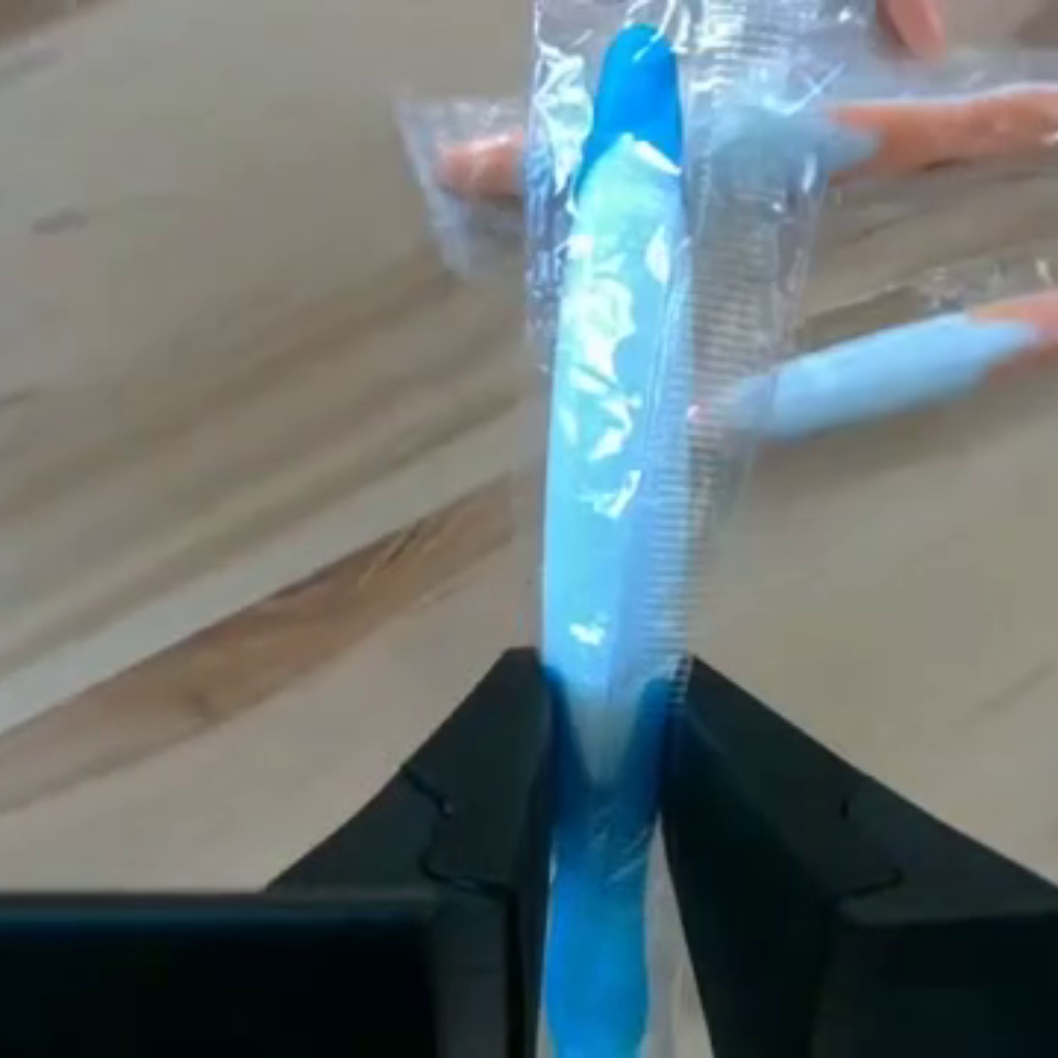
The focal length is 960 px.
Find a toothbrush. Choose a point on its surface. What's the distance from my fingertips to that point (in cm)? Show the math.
Where the fingertips would meet: pixel (593, 703), depth ~ 11.0 cm
Toothbrush: pixel (612, 615), depth ~ 9.1 cm
Forward = object depth - fingertip depth = 9.1 - 11.0 = -1.9 cm
Right of the fingertips ~ 0.0 cm
Down from the fingertips ~ -1.2 cm
Straight-line distance = sqrt(forward**2 + right**2 + down**2) = sqrt((-1.9)**2 + 0.0**2 + (-1.2)**2) = 2.2 cm
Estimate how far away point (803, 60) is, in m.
0.156
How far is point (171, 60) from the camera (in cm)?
13.7
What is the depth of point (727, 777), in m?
0.073
